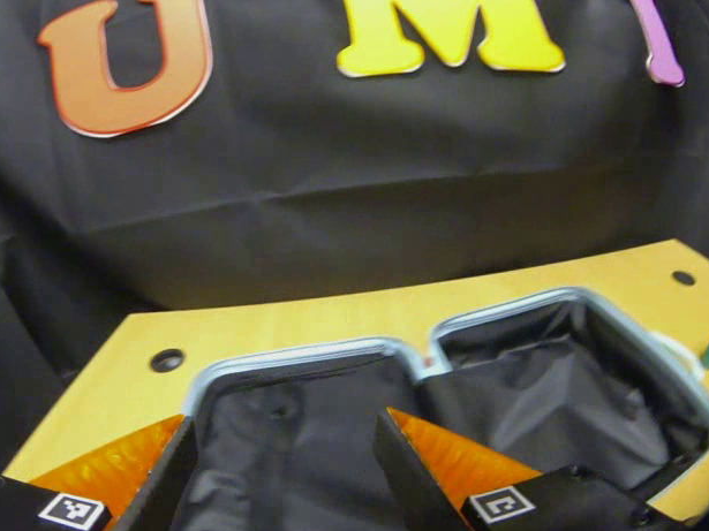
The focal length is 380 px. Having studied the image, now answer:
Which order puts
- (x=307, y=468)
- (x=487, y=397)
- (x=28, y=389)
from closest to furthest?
(x=307, y=468), (x=487, y=397), (x=28, y=389)

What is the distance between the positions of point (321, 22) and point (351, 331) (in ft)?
1.479

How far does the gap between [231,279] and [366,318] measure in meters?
0.202

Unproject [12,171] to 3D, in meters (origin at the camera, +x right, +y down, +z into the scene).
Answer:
(-0.531, -0.175, 0.367)

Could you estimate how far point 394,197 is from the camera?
0.469 meters

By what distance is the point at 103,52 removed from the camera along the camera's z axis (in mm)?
340

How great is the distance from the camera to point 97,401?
314 mm

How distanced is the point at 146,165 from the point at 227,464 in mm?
422

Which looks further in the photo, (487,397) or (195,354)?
(195,354)

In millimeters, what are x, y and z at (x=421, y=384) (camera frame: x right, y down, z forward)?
(60, 113, 293)

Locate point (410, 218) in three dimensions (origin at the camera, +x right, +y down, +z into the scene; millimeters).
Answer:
(77, -71, 484)

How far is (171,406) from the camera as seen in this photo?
0.320 metres

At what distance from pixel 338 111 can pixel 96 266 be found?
0.452m

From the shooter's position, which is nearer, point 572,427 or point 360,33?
point 572,427

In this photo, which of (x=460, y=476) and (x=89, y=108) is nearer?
(x=460, y=476)

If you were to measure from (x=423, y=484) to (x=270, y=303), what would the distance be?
0.457 meters

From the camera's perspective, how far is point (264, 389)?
30.4cm

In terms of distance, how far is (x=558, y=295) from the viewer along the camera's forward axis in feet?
1.171

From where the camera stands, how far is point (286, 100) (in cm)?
40.6

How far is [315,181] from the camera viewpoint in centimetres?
45.1

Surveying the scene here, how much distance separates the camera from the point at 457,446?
0.355ft

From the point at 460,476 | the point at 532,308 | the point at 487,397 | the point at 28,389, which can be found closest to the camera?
the point at 460,476

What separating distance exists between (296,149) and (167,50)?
243 millimetres
